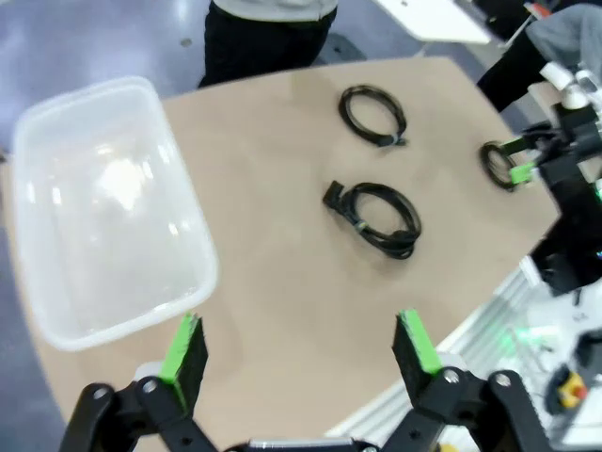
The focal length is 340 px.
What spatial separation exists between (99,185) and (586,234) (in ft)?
7.657

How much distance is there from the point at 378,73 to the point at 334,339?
0.615m

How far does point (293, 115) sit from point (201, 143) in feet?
0.601

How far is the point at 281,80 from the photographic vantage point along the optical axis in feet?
2.102

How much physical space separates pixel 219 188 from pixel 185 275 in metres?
0.147

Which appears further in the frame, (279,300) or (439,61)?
(439,61)

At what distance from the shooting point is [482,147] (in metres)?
0.743

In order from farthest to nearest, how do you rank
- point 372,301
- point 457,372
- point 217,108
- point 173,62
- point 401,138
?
point 173,62 → point 401,138 → point 217,108 → point 372,301 → point 457,372

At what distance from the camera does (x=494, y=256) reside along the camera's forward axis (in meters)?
0.634

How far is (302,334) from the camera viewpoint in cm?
46.5

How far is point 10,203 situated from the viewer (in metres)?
0.395

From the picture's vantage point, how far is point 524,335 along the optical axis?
75.7 cm

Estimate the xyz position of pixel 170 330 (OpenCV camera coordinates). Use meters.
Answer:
(-0.168, 0.127, 0.414)

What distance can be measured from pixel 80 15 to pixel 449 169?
2519 mm

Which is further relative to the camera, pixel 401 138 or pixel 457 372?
pixel 401 138

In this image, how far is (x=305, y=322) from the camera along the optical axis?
1.550ft

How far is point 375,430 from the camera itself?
1.901 feet

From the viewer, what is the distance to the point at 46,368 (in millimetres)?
338

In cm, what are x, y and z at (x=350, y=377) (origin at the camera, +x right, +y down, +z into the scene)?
(7.4, 20.7, 45.9)

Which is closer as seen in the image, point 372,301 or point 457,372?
point 457,372

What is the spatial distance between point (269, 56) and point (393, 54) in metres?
1.844

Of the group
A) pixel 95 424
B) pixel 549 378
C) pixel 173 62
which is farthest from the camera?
pixel 173 62

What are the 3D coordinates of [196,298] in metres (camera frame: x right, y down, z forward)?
(-0.106, 0.067, 0.338)
